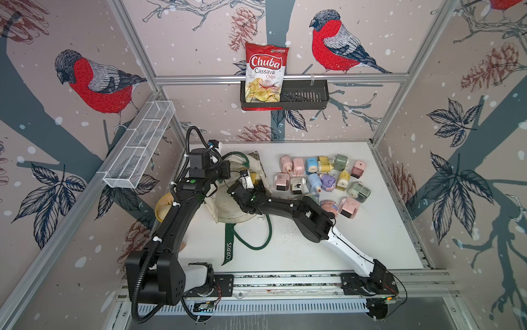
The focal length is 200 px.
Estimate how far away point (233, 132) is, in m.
1.24
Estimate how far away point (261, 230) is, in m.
0.88
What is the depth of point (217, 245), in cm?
83.9
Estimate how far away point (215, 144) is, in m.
0.72
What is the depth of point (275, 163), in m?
1.14
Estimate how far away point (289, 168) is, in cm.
102.7
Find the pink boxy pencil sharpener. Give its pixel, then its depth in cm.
(350, 207), 89.8 cm
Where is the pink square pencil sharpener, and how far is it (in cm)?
(358, 168), 103.2 cm
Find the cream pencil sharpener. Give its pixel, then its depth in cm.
(298, 184), 97.7 cm
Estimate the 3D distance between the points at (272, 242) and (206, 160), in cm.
46.6
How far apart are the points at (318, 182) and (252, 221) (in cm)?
35.8
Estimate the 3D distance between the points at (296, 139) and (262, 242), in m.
0.67
